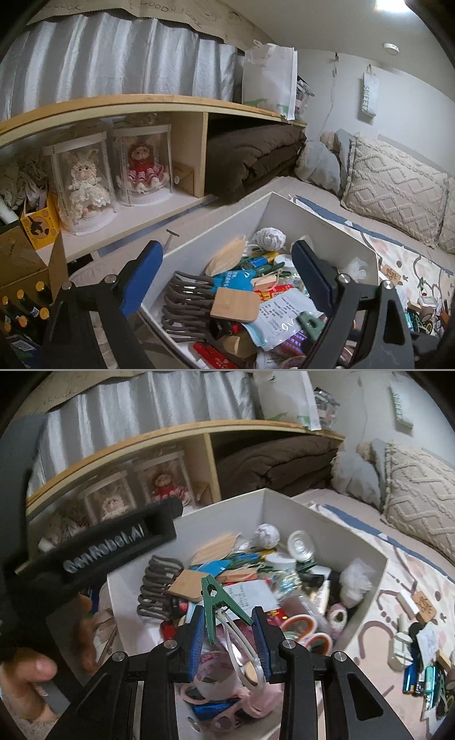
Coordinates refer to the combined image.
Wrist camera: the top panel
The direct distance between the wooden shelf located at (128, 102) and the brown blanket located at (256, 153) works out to 38 centimetres.
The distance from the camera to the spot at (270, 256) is 31 centimetres.
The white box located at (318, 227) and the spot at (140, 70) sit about 74 centimetres from each other.
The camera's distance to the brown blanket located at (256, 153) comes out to 52 centimetres.
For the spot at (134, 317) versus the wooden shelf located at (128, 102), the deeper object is the wooden shelf located at (128, 102).
